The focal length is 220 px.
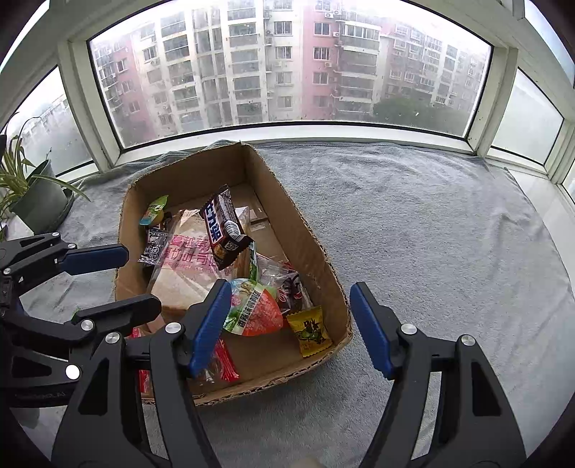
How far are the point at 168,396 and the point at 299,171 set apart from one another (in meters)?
0.322

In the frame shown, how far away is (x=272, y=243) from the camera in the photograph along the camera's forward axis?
0.244 metres

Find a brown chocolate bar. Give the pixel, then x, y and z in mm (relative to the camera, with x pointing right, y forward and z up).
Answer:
[223, 226], at (-50, 165, 1)

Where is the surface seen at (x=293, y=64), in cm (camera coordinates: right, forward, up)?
(0.7, 30.5, 27.8)

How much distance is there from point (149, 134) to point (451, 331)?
0.588 metres

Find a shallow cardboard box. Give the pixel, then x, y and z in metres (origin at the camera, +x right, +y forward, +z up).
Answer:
(308,248), at (0.017, 0.182, -0.017)

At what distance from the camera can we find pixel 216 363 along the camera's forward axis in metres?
0.151

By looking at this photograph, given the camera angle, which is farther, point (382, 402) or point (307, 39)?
point (307, 39)

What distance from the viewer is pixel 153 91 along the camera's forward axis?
0.981 ft

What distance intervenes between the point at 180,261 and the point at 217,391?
0.390ft

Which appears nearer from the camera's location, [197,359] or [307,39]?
[197,359]

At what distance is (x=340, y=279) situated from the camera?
0.712ft

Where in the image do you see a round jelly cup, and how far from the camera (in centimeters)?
(253,311), 13.9 centimeters

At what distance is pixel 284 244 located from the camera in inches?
9.10

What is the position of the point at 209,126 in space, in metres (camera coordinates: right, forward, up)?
(-0.153, 0.379, 0.195)

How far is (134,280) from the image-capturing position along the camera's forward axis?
0.574 ft

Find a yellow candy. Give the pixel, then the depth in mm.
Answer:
[309, 331], 160 mm

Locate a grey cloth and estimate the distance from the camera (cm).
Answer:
(431,234), 25.0 cm

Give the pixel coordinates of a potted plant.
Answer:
(32, 194)

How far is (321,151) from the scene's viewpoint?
36.7 centimetres

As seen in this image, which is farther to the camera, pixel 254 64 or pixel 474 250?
pixel 254 64

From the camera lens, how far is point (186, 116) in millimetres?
355

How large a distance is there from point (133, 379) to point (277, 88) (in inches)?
16.48
